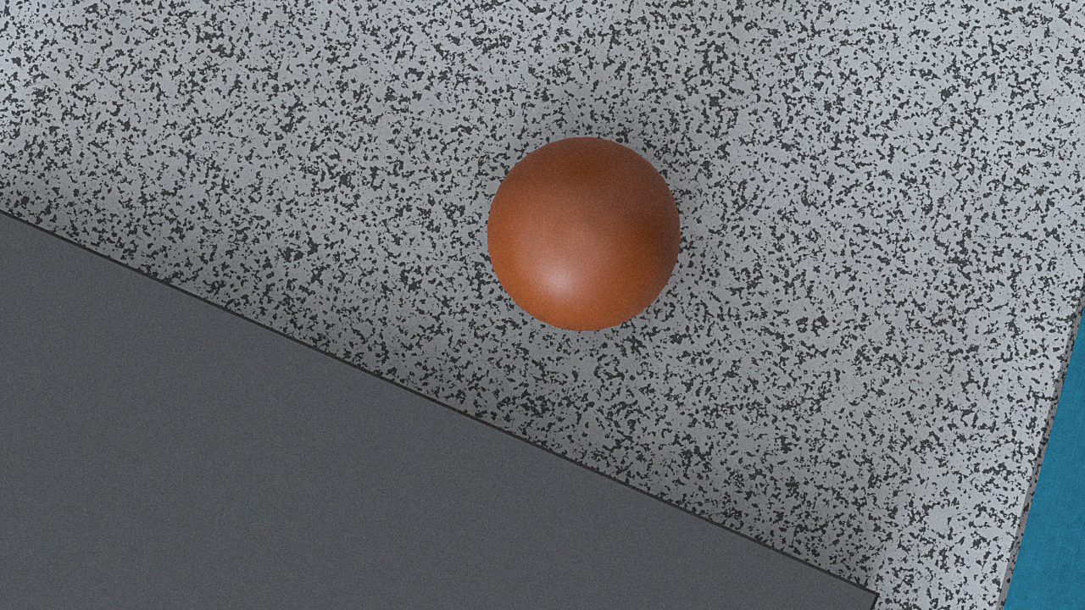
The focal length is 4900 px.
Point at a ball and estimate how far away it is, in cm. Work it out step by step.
Pixel: (583, 234)
Edges: (544, 322), (622, 145)
Size in the image = √((622 - 544)² + (322 - 145)²) = 193 px
Real size ≈ 4.5 cm
Depth = focal length × real size / size in the image = 4900 × 4.5 / 193 = 114.2 cm
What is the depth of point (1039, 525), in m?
2.045
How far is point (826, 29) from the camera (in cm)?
117.8
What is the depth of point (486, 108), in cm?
117.7
